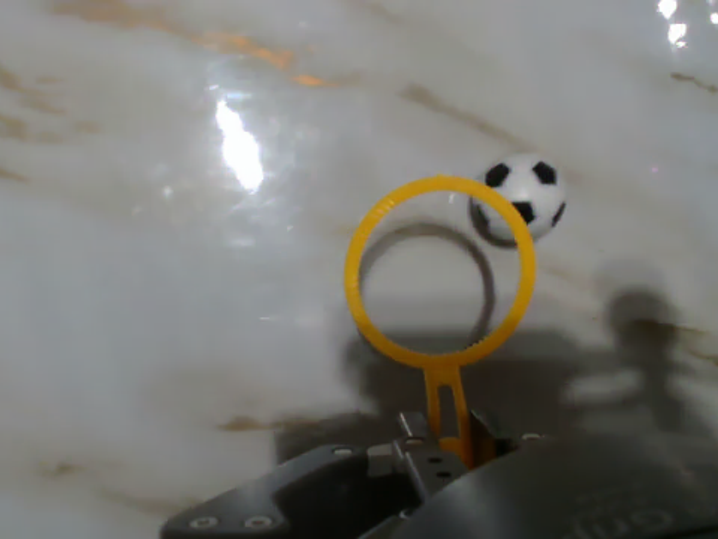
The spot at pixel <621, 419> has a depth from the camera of 12 inches.
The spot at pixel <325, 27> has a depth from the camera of 11 inches.
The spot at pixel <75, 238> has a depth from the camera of 11 inches.
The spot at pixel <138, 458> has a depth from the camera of 11 inches.
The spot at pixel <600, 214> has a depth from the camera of 12 inches.
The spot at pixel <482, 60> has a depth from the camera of 11 inches.
